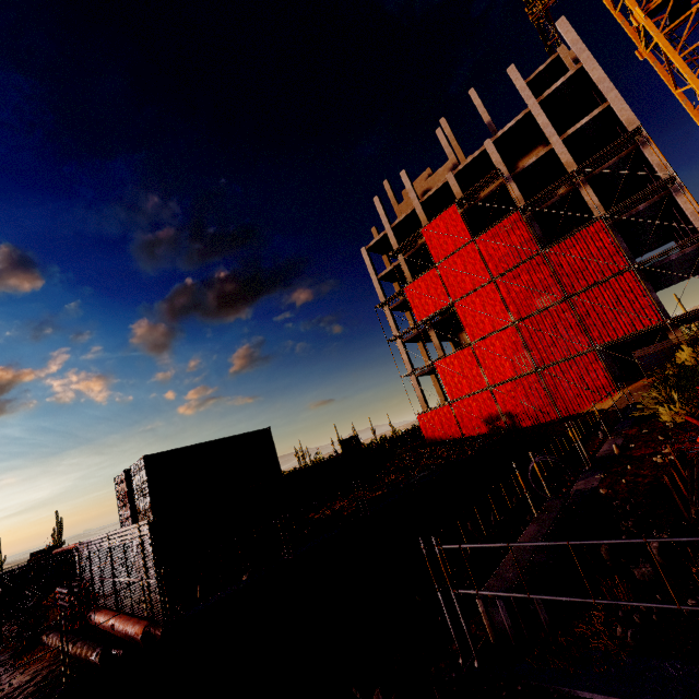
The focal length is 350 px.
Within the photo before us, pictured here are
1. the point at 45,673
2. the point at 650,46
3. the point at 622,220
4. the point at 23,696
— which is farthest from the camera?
the point at 622,220

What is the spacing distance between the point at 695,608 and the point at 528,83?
47.4 m

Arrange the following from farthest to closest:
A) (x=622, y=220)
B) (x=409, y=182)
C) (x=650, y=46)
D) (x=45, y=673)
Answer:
(x=409, y=182), (x=622, y=220), (x=650, y=46), (x=45, y=673)

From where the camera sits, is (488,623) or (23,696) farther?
(23,696)

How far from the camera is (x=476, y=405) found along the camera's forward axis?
30.0 m

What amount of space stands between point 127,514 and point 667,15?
31.9 m

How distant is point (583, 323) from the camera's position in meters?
26.2

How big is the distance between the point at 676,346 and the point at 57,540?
8627cm

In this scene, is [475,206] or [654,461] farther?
[475,206]

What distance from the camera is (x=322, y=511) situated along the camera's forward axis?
18.8 metres

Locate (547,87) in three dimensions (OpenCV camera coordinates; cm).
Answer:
(2132, -2814, 3759)

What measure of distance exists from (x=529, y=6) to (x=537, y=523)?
63610mm

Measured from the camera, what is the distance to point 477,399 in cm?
2997

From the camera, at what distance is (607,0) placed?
16328mm

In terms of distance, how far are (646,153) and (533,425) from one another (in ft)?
66.4

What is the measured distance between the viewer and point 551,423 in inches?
965

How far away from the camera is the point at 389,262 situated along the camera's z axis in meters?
43.3

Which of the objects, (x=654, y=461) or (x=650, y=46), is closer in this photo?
(x=654, y=461)

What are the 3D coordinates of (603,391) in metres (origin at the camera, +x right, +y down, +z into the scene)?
(17.39, 2.88, 23.94)

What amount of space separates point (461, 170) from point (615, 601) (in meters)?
36.6

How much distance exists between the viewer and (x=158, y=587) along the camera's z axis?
9156 mm

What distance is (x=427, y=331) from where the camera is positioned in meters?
36.8

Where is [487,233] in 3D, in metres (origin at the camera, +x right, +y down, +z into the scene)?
(11.47, -9.66, 29.02)
